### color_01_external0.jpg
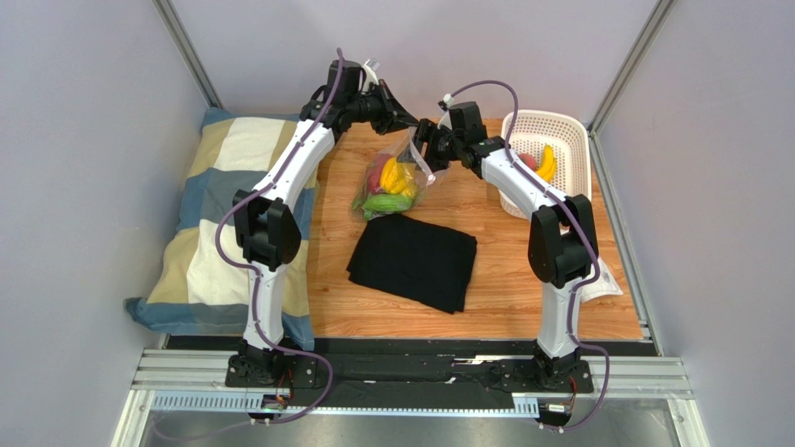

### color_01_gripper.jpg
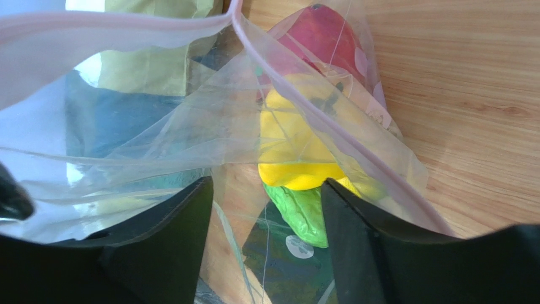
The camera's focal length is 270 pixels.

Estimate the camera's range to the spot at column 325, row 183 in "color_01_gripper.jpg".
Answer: 137 mm.
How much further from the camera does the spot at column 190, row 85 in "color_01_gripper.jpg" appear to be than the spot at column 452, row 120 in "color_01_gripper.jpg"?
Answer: 154 mm.
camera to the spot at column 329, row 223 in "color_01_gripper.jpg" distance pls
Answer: 129 mm.
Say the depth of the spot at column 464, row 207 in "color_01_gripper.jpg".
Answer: 222 mm.
